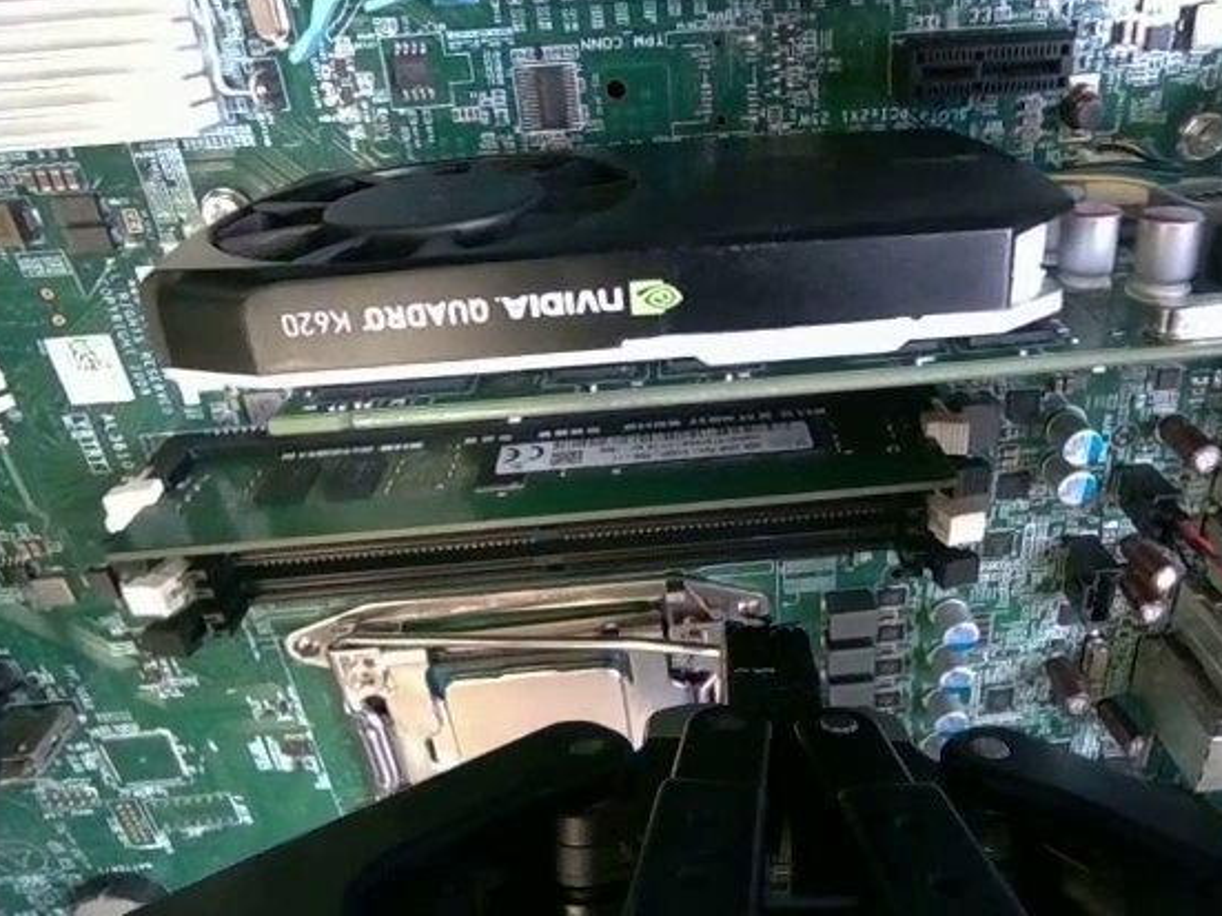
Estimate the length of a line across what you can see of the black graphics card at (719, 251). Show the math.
True span ≈ 8.5 cm
Opposite edges: (144, 280), (1045, 236)
Span in pixels = √((1045 - 144)² + (280 - 236)²) = 902 px
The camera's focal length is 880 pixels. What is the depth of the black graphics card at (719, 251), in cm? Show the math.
Distance = focal length · true span / span in pixels = 880 · 8.5 / 902 = 8.3 cm
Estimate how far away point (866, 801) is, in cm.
8.6
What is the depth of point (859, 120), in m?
0.144
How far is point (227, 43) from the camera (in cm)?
13.1
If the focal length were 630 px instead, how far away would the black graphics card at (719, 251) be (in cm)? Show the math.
Distance = focal length · true span / span in pixels = 630 · 8.5 / 902 = 5.9 cm
